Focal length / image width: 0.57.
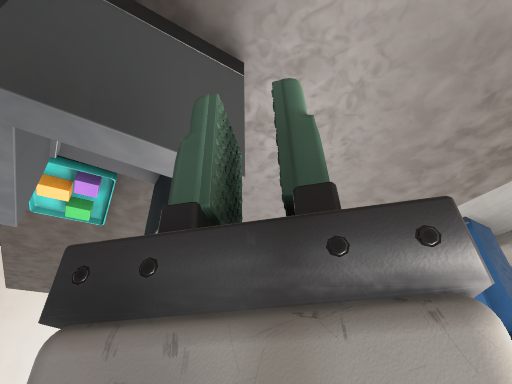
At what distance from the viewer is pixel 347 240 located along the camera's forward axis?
0.06 m

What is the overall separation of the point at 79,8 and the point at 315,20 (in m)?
0.27

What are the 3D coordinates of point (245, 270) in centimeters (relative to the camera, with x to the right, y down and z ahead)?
(-0.2, 1.7, 6.4)

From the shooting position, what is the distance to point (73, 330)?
0.216 ft

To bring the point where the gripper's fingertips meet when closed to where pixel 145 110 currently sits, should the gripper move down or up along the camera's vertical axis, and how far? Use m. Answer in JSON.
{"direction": "up", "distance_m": 0.047}

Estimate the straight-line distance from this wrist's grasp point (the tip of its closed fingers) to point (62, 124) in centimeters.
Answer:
19.8

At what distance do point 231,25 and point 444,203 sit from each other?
397 mm

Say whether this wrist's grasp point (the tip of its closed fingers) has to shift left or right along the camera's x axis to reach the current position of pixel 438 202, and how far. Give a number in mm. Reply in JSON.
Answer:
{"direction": "right", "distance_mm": 39}

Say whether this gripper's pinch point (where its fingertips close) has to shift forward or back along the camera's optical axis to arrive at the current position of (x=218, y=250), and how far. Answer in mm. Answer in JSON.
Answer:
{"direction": "back", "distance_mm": 60}

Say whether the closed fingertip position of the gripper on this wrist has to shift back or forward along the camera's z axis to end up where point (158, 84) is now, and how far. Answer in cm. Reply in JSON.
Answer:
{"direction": "forward", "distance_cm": 18.0}

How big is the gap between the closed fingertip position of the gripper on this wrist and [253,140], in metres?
0.44

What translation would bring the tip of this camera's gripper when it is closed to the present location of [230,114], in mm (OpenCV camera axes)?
(-29, -61, 221)

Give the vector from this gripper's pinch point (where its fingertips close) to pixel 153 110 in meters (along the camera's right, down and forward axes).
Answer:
(-0.098, -0.049, 0.158)

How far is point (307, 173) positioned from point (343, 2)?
37.7cm

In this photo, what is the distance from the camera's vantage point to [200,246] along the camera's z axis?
70mm

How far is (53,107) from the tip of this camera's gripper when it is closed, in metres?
0.19

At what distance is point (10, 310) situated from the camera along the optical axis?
218.4 cm

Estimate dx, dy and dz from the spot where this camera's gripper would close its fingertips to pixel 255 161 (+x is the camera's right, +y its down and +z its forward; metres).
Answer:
(-0.001, -0.033, 0.480)

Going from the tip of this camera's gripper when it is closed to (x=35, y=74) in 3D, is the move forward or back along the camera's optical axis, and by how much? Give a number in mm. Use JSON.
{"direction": "forward", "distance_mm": 108}

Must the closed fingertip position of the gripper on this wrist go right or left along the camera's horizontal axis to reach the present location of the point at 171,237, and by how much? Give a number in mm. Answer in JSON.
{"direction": "left", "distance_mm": 20}
